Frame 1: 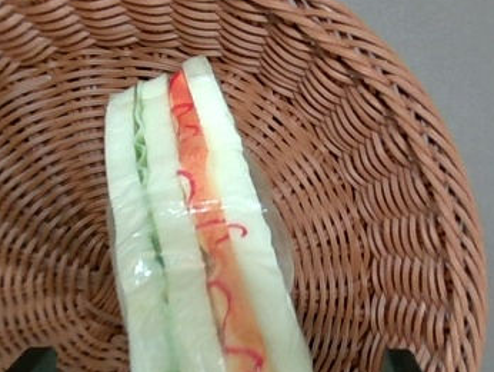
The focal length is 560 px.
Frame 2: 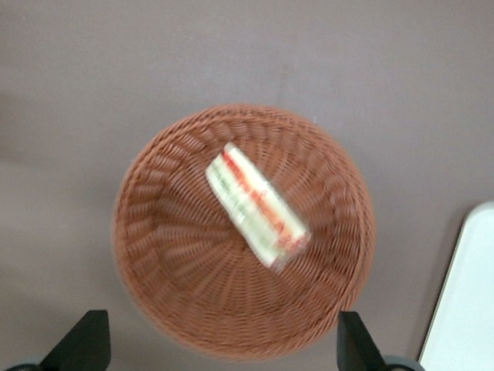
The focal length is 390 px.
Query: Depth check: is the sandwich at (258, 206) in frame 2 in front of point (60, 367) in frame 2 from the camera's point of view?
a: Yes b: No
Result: b
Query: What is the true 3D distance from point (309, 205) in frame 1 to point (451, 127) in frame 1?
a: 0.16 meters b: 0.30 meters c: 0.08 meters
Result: c
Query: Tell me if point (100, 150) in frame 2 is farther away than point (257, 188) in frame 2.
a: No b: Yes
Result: b
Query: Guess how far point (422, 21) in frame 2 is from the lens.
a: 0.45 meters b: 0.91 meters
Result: a
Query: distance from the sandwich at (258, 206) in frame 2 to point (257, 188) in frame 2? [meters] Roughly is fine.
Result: 0.02 meters
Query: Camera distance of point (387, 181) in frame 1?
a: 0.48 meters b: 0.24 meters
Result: b
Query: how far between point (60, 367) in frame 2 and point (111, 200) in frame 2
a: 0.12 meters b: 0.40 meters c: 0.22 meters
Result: b
